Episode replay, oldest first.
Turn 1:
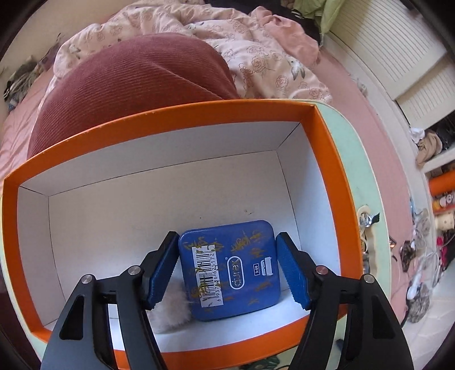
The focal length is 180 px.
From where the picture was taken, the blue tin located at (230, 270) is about 10.9 cm away.
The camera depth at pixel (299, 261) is 8.2 cm.
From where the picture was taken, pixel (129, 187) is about 12.8 cm away.
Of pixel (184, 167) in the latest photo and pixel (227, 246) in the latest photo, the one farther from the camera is pixel (184, 167) in the latest photo.
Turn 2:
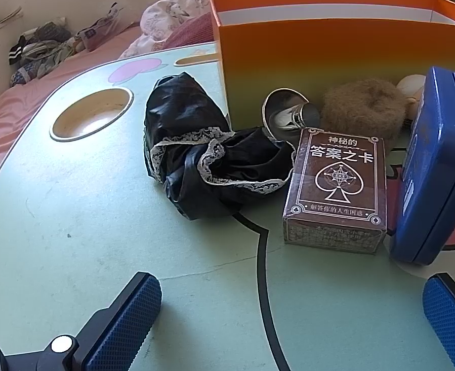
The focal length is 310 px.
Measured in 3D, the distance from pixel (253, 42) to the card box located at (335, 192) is 9.6 cm.
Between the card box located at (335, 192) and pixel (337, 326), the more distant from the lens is the card box located at (335, 192).
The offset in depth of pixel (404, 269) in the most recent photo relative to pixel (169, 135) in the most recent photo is -4.8 cm.
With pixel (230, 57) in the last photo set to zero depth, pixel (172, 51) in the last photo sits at 17.4 cm.
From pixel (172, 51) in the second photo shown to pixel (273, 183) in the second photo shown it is 26.5 cm.
